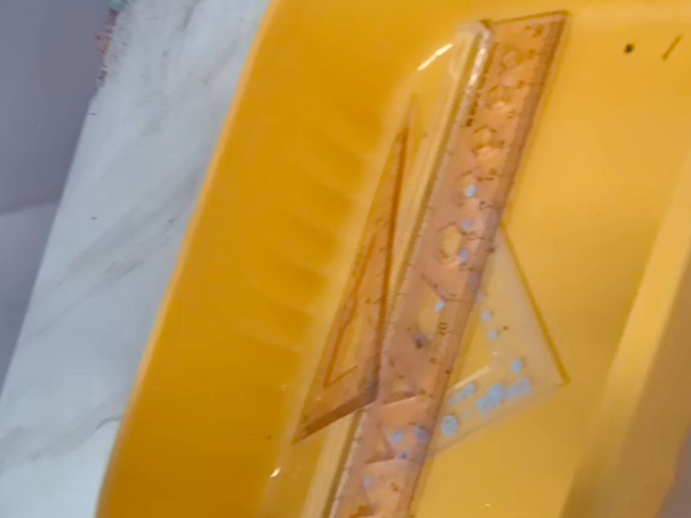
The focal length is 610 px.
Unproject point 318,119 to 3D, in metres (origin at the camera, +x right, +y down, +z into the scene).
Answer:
(-0.010, -0.050, 0.243)

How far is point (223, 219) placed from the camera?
225 mm

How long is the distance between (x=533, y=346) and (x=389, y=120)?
113 mm

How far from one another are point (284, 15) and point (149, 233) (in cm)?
21.7

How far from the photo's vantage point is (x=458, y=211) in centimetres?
21.8

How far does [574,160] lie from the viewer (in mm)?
189

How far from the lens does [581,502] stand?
0.331ft

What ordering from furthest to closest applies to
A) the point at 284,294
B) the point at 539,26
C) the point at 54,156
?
the point at 54,156, the point at 284,294, the point at 539,26

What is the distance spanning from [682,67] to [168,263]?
0.294 m

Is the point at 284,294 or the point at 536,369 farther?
the point at 284,294

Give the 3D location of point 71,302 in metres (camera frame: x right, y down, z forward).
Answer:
(-0.211, 0.034, 0.482)

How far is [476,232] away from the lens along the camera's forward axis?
20.9cm

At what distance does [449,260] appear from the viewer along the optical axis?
214mm

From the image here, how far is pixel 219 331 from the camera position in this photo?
0.748 feet

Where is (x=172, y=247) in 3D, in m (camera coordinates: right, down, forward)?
(-0.105, -0.005, 0.380)

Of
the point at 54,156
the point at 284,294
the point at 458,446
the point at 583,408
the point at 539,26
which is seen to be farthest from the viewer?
the point at 54,156

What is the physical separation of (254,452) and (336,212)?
0.095 m

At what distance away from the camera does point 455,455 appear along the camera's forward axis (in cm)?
18.9

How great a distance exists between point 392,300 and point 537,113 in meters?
0.079

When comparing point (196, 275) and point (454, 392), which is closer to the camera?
point (454, 392)

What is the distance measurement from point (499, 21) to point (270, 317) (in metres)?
0.134

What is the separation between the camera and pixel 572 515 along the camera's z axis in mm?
101

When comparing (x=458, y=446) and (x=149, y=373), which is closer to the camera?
(x=458, y=446)
